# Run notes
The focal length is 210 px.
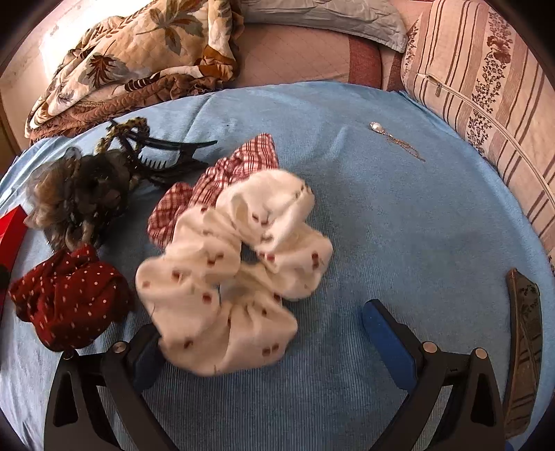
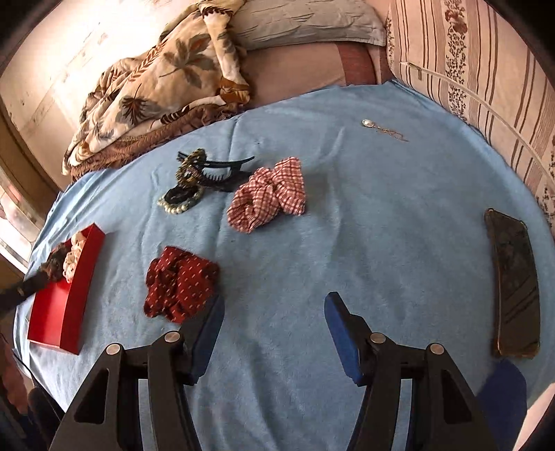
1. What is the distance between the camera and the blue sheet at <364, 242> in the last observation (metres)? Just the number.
0.181
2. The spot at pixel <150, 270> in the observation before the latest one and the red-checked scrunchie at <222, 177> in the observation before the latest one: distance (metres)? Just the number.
0.066
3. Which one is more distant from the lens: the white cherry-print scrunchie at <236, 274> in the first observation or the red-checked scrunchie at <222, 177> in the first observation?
red-checked scrunchie
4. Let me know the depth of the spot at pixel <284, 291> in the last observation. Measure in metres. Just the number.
0.177
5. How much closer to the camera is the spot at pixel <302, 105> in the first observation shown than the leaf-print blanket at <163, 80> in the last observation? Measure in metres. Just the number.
0.087
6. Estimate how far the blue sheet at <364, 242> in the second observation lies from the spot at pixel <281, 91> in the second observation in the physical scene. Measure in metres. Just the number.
0.471
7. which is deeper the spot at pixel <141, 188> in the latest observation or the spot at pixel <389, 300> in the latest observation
spot at pixel <141, 188> in the latest observation
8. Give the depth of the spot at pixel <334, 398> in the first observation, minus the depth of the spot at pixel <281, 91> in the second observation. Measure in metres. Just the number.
-0.371
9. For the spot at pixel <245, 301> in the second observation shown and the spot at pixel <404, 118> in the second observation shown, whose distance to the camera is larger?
spot at pixel <404, 118> in the second observation shown
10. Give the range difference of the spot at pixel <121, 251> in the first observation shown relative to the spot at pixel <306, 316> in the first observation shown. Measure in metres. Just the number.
0.026
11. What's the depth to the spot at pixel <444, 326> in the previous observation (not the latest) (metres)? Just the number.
0.093
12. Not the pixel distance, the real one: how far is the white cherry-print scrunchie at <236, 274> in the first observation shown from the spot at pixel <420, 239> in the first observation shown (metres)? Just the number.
0.133
